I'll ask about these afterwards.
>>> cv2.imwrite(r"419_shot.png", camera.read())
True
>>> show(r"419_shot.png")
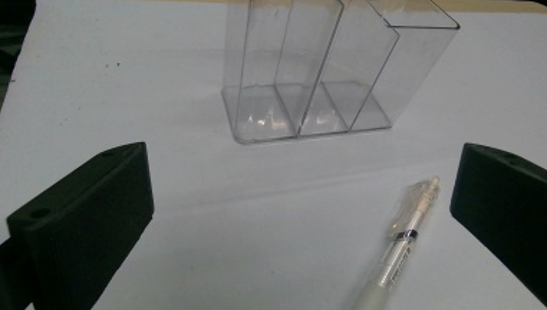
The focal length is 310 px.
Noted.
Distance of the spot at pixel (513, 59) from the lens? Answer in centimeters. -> approximately 35.6 centimetres
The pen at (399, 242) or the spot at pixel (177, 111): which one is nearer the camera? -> the pen at (399, 242)
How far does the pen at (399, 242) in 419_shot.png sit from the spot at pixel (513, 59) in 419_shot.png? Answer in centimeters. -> approximately 32.4 centimetres
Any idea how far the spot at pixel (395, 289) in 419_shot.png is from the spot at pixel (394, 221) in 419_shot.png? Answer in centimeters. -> approximately 4.1 centimetres
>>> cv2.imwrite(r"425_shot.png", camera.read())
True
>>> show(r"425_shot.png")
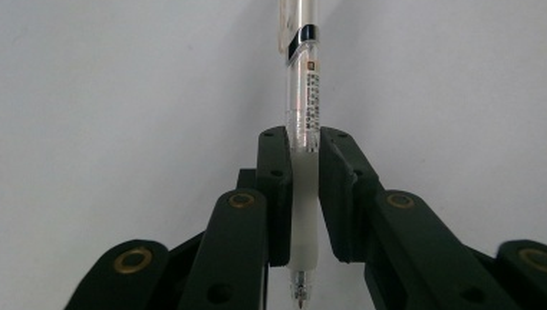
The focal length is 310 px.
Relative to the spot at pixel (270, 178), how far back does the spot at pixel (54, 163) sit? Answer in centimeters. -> approximately 9.1 centimetres
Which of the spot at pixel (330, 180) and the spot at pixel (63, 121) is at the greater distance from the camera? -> the spot at pixel (63, 121)
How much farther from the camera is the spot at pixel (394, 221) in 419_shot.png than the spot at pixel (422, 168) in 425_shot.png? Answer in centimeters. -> 4.7 centimetres
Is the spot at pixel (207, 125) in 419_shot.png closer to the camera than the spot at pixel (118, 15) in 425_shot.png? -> no
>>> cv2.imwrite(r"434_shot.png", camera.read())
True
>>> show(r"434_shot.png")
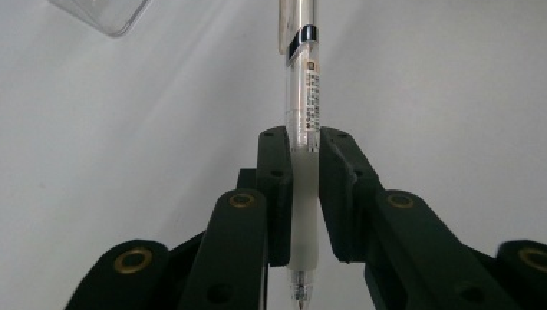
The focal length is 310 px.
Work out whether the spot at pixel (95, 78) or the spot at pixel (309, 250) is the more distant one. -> the spot at pixel (95, 78)
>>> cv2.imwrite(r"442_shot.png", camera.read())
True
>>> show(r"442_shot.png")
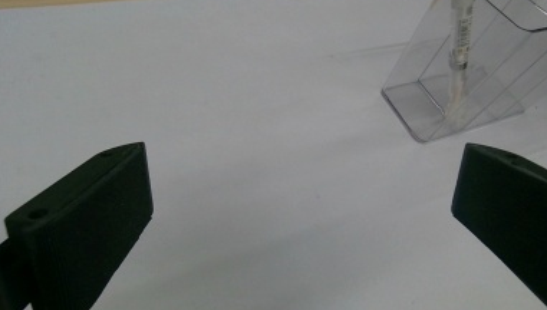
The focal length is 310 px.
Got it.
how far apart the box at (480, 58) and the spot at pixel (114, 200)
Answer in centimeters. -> approximately 19.9 centimetres
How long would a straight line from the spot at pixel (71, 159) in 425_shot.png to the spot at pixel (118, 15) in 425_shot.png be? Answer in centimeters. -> approximately 8.4 centimetres
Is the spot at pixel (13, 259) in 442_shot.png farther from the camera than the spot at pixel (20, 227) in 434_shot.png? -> no
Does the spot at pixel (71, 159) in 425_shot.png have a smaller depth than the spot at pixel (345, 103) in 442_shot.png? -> yes
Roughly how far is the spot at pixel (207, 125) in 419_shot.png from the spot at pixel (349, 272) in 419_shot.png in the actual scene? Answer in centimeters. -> approximately 12.7 centimetres
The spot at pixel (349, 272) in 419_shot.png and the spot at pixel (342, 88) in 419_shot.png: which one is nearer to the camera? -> the spot at pixel (349, 272) in 419_shot.png
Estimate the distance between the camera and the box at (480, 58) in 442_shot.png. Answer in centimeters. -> approximately 17.5 centimetres
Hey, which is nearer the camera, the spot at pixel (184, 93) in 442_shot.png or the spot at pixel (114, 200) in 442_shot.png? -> the spot at pixel (114, 200) in 442_shot.png
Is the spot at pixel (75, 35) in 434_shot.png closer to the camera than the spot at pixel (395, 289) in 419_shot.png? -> no
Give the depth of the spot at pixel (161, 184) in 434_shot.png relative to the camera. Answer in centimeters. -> approximately 17.5 centimetres
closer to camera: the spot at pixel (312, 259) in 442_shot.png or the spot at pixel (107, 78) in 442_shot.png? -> the spot at pixel (312, 259) in 442_shot.png
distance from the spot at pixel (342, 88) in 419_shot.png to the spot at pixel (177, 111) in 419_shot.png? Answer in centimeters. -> approximately 11.2 centimetres
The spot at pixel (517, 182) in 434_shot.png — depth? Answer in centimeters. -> approximately 17.2 centimetres
